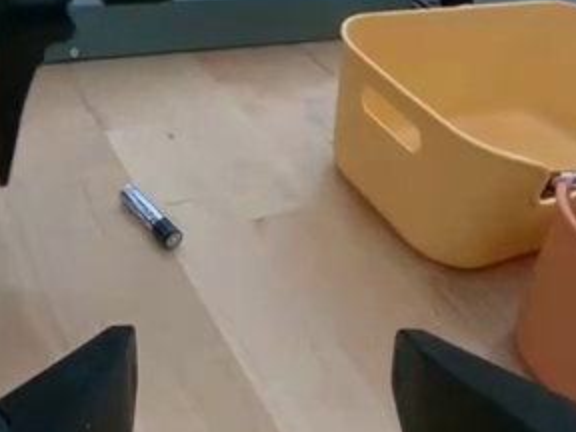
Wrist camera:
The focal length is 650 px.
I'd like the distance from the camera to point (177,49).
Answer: 18 inches.
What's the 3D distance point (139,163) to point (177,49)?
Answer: 5 inches.
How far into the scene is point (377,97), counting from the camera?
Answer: 13 inches.
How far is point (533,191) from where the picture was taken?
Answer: 12 inches.
